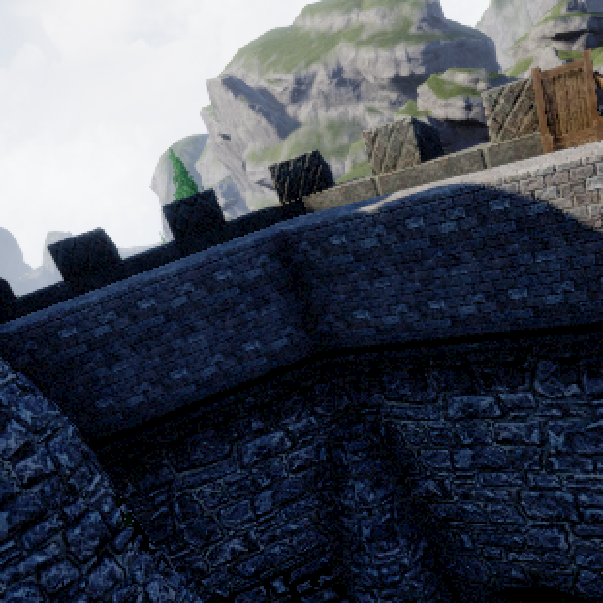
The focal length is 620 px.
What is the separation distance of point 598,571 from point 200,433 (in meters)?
8.91

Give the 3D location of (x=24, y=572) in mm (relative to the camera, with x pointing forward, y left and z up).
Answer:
(9632, 4364, -4309)

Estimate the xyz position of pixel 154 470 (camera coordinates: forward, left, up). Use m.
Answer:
(13.13, 3.12, -3.64)

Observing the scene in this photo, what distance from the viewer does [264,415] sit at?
1326 cm

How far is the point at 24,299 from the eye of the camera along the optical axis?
50.9 feet

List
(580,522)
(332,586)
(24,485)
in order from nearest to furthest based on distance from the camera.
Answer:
(24,485), (580,522), (332,586)

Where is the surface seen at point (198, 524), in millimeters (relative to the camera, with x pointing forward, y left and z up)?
(13548, 2284, -5022)

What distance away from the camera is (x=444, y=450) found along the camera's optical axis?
12.8 m

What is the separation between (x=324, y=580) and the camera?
1446 cm

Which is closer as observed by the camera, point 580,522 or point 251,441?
point 580,522

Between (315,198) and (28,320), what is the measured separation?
25.1 ft

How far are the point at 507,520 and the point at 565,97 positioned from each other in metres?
8.68

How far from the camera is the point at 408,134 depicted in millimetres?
14810

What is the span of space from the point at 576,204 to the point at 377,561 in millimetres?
8760

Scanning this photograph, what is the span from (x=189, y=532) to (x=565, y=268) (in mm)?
9589

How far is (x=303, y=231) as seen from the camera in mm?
12050

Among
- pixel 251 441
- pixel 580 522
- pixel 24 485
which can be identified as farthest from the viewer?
pixel 251 441

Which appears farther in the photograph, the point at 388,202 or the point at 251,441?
the point at 251,441

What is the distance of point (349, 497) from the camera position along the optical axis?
13676 millimetres

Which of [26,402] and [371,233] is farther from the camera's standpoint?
[371,233]

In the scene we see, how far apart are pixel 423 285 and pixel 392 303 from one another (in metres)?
0.75

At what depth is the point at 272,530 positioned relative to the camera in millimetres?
13929

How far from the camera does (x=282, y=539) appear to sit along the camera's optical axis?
1403 centimetres
